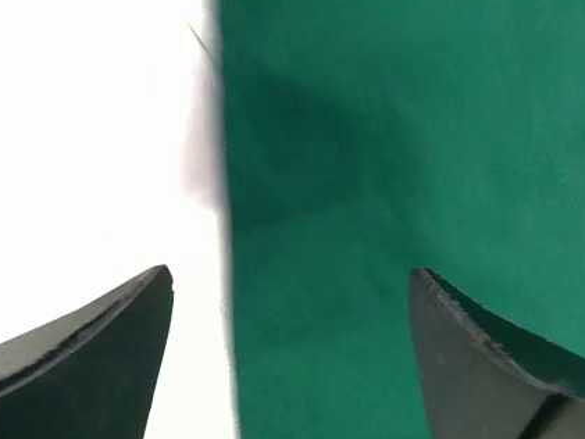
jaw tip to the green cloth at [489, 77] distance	4 in.
